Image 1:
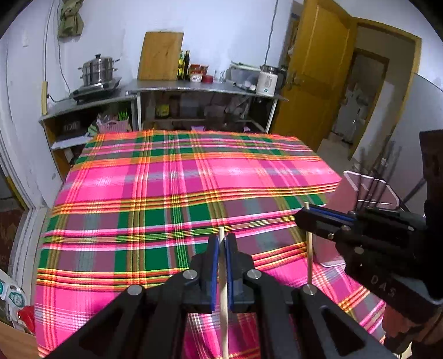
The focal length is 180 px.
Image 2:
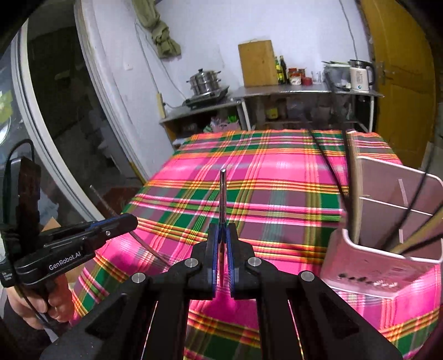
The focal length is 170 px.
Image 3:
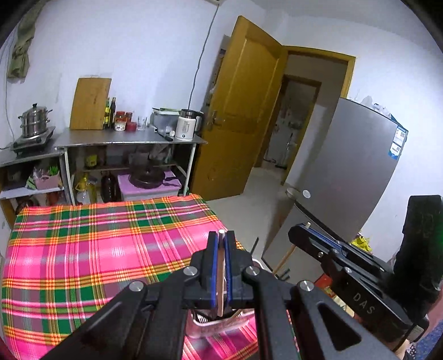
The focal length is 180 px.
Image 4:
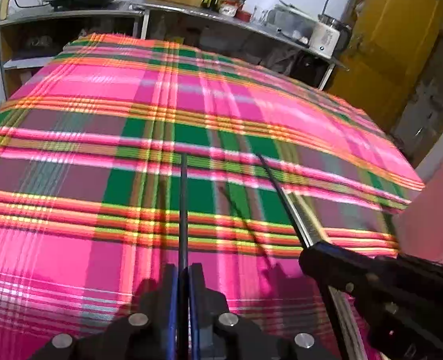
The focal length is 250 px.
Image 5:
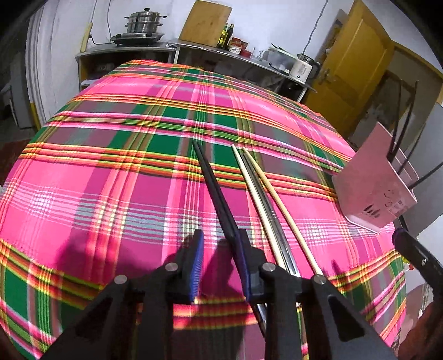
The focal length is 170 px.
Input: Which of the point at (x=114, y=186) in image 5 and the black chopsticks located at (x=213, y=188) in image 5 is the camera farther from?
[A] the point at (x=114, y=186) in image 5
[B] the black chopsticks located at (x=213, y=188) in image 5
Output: [B]
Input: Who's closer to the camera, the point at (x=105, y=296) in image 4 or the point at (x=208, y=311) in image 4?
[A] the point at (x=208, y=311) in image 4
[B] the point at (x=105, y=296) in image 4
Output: [A]
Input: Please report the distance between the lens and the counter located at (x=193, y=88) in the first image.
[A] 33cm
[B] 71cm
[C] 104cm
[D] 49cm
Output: [C]
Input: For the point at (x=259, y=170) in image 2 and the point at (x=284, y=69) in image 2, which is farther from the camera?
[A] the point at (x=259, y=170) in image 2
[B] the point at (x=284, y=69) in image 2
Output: [B]
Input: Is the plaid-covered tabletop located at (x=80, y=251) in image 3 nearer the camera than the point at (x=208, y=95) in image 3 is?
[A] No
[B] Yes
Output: [B]
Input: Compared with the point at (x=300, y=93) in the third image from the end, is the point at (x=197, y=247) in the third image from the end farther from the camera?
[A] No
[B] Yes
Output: [A]
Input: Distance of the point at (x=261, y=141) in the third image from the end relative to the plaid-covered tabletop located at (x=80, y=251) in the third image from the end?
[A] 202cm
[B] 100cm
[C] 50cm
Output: [A]
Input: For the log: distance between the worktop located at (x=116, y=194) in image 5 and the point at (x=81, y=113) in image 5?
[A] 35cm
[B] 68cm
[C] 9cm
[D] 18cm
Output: [D]
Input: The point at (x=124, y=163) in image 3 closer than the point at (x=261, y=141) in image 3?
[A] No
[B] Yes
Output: [B]
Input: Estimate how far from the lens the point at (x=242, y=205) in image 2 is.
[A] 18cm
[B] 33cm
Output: [B]
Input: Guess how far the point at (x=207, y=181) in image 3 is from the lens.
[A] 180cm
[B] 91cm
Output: [A]
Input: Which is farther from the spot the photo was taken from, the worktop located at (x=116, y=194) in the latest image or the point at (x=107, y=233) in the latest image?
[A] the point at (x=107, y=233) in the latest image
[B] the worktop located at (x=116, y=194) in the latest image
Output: [B]
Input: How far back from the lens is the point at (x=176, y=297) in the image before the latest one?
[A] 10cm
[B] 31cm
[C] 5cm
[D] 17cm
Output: [A]
